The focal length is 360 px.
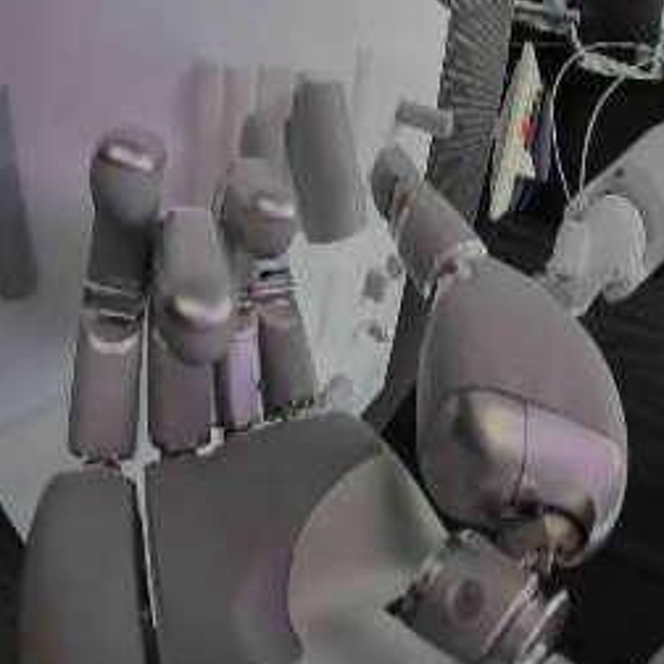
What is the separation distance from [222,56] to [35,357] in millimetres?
123

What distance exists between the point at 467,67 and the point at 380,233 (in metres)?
0.22

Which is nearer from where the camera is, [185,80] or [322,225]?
[185,80]

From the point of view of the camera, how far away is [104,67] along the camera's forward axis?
3.44 inches

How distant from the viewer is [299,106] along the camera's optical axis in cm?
13.7

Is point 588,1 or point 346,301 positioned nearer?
point 346,301

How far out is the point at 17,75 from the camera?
0.219 feet

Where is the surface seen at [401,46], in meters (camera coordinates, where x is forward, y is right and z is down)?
(0.219, 0.054, -0.166)

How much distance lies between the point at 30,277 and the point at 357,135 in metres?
0.19

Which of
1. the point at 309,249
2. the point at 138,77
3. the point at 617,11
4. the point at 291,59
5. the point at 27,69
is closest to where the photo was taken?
the point at 27,69

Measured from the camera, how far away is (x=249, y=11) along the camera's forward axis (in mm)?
119

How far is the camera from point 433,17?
24.3 centimetres

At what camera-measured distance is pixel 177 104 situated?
4.54 inches

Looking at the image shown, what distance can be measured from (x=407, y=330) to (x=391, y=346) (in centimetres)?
4.8

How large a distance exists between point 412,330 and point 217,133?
413mm

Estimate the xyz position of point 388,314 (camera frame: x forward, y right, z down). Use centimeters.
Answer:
(39.0, 6.2, -1.4)

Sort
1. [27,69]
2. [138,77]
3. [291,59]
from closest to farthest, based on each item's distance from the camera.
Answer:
[27,69]
[138,77]
[291,59]

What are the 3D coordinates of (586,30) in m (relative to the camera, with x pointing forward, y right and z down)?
(0.767, 0.833, -0.701)

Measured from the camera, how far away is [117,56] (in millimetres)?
89

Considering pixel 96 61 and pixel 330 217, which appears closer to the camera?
pixel 96 61

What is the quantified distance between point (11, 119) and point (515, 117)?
51.56 inches

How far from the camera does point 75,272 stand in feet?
0.36

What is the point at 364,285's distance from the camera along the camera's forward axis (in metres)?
0.30
